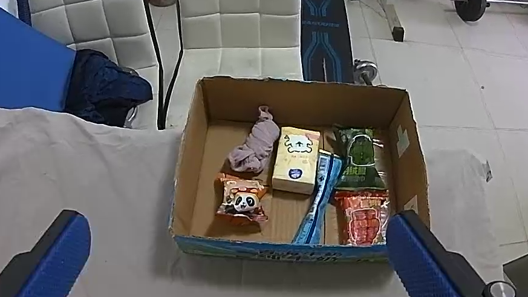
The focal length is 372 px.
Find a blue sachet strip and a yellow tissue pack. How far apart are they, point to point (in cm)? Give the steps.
Blue sachet strip: pixel (317, 199), depth: about 51.8 cm
Yellow tissue pack: pixel (295, 160), depth: about 54.6 cm
Difference across the image: about 6.2 cm
Depth difference = 54.6 - 51.8 = 2.8 cm
Total distance = sqrt(difference across the image^2 + depth difference^2) = sqrt(6.2^2 + 2.8^2) = 6.8 cm
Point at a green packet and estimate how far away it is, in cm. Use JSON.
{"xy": [359, 157], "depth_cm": 54.4}
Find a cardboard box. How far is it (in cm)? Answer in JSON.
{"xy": [406, 145], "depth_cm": 51.7}
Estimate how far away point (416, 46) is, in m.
1.82
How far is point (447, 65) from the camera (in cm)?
172.5
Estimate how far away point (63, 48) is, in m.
1.01
